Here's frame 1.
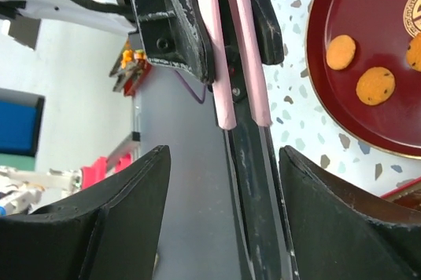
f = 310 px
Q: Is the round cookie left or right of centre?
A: right
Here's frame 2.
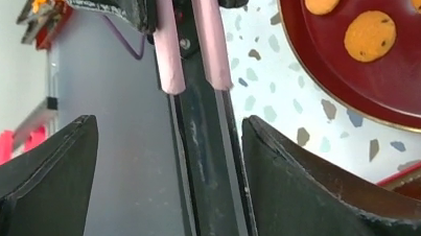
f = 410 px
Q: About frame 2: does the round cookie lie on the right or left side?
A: right
